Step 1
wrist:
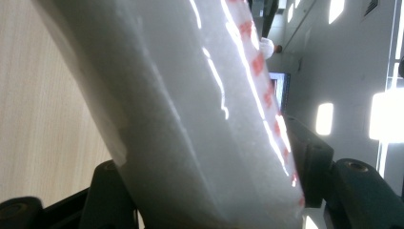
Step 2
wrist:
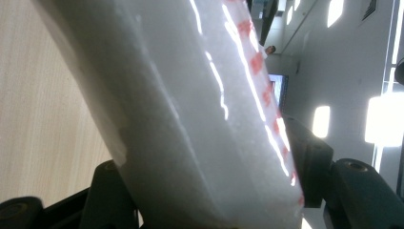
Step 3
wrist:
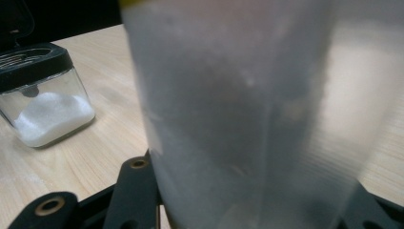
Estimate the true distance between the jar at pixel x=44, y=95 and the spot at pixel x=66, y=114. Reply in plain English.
Approximately 26 mm.
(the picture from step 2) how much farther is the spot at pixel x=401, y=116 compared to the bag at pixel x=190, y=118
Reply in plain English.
The gap is 1741 mm.
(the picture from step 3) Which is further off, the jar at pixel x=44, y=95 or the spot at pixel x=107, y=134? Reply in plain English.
That's the spot at pixel x=107, y=134.
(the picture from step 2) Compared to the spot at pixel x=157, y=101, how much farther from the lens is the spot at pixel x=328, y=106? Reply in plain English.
Close to 2545 mm.
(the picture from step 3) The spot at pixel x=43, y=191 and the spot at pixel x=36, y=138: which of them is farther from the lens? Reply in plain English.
The spot at pixel x=36, y=138 is further.
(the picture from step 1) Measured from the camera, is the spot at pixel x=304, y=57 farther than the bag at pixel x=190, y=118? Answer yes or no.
yes
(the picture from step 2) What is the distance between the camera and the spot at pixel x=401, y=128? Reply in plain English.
It's about 1805 mm away.
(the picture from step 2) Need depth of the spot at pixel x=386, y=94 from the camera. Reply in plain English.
I'd say 1894 mm.
